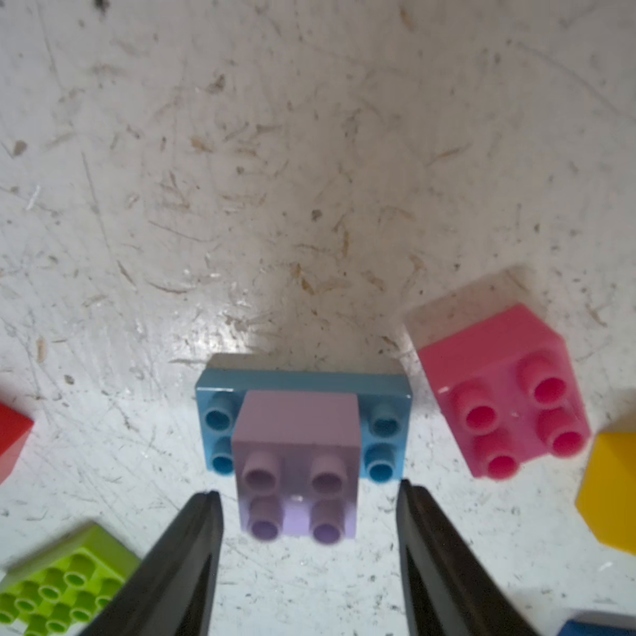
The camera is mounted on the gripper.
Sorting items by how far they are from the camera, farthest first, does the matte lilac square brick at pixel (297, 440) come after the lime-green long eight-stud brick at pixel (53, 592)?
yes
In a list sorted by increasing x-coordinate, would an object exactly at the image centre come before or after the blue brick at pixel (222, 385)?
after
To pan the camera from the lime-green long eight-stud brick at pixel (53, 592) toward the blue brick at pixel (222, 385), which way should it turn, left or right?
right
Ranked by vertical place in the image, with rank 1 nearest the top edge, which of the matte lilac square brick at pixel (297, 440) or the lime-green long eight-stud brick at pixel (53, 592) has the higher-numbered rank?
the lime-green long eight-stud brick
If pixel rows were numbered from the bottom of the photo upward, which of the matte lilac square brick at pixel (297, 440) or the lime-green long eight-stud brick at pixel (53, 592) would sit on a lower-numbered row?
the lime-green long eight-stud brick
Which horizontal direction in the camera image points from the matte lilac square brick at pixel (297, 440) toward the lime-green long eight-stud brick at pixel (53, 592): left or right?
left
